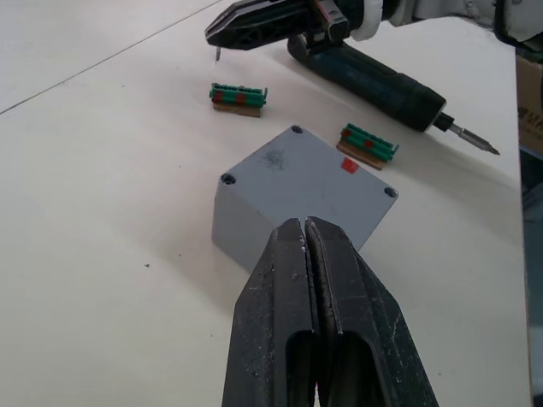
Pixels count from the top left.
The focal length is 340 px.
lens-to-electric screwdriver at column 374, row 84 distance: 13.0 inches.
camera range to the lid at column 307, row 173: 7.5 inches.
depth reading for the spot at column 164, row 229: 8.4 inches.
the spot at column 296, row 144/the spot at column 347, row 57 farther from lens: The spot at column 347, row 57.
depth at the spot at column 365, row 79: 13.1 inches.
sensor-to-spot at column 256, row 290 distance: 2.7 inches.
